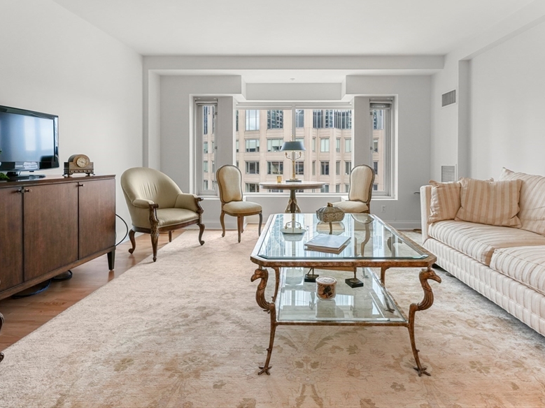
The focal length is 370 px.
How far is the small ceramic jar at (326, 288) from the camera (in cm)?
213.1
